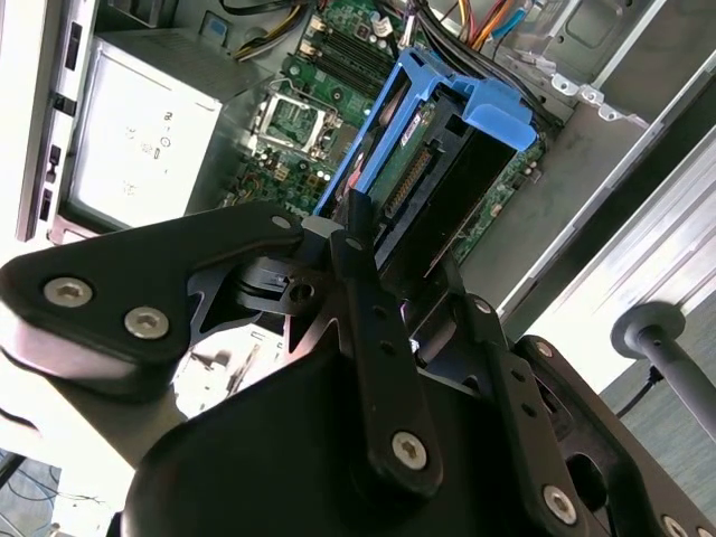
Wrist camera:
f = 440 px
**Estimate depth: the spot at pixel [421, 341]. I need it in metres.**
0.131 metres.

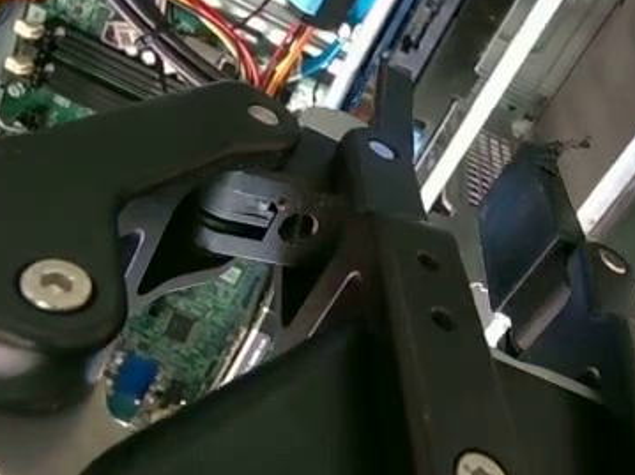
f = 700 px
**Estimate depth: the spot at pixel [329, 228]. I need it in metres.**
0.109 metres.

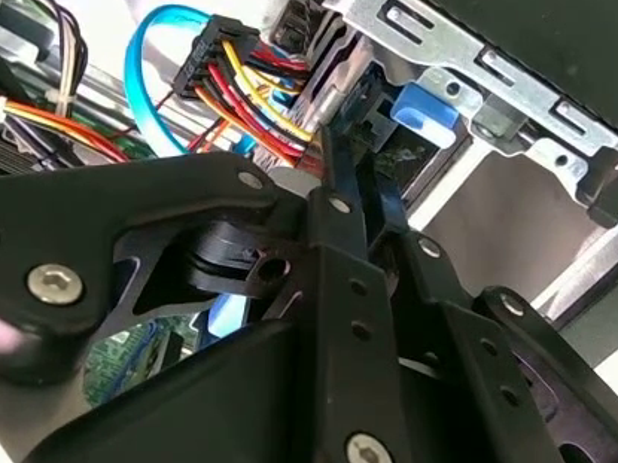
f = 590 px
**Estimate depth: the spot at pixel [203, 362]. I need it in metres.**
0.075 metres.

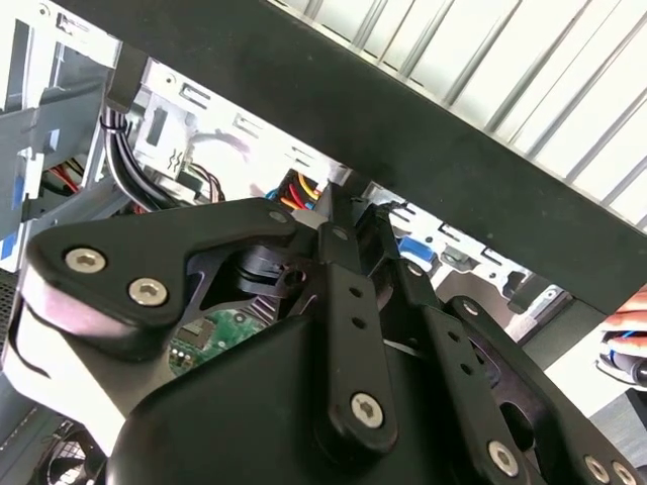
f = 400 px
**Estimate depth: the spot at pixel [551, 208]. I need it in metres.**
0.152 metres.

